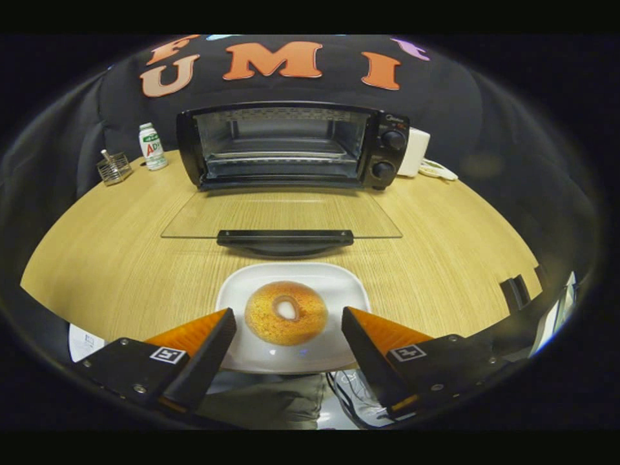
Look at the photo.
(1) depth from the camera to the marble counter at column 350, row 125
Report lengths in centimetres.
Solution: There isn't a marble counter in this view.
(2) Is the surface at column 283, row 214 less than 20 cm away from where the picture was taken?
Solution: nope
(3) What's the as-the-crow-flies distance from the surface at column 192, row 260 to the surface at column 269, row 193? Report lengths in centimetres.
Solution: 20.2 cm
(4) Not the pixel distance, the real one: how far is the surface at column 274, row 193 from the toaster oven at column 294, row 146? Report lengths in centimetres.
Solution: 13.8 cm
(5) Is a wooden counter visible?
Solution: yep
